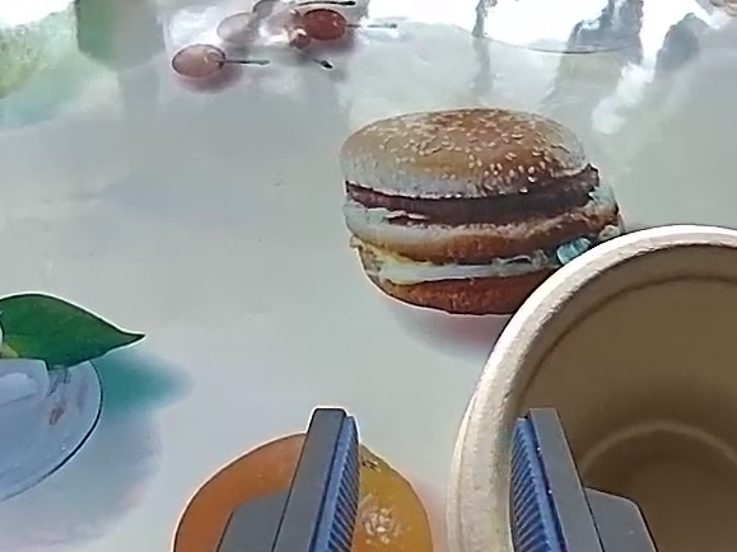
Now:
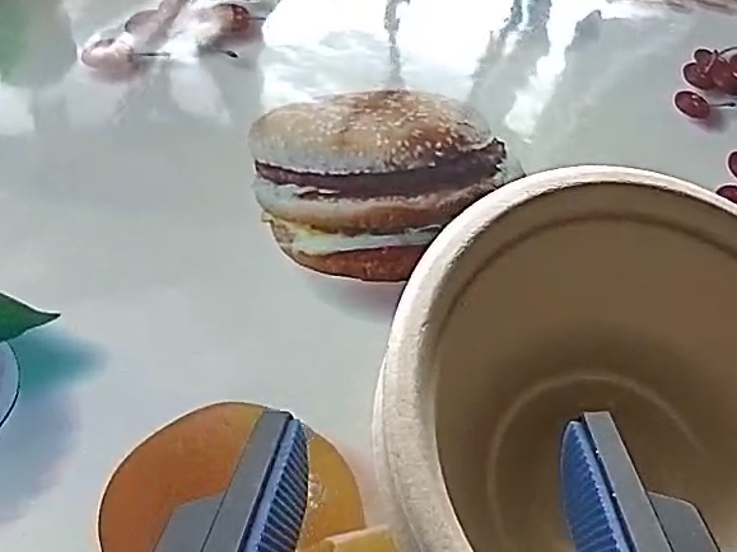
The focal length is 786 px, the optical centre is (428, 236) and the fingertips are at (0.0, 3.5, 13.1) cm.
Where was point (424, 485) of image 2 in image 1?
[489, 525]
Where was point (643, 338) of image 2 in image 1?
[722, 395]
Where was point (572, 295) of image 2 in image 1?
[657, 352]
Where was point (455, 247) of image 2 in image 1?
[549, 304]
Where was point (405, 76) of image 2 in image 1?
[499, 90]
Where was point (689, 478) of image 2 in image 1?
out of view
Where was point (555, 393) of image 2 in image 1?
[631, 443]
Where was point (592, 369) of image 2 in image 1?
[670, 421]
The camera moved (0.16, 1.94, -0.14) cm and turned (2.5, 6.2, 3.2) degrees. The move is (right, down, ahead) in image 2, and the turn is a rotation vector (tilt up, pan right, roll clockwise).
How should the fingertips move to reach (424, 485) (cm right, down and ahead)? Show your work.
In image 1: (489, 525)
Lens distortion: too large to triangulate
Depth by eye: about 13.0 cm
Right of the camera: about -0.1 cm
Down from the camera: about 4.3 cm
Offset = (right, down, depth) - fingertips = (-0.1, 4.3, 13.0) - (0.0, 3.5, 13.1) = (-0.1, 0.8, -0.1) cm
Would the fingertips close on that exact spot? yes
